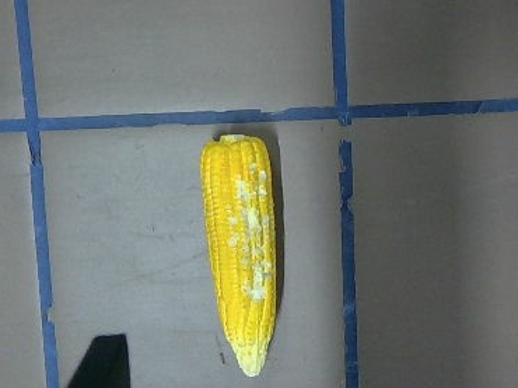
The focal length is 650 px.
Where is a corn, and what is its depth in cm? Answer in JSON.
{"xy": [237, 199], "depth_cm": 45.9}
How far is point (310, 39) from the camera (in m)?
0.492
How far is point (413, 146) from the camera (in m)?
0.499
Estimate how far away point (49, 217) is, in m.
0.513
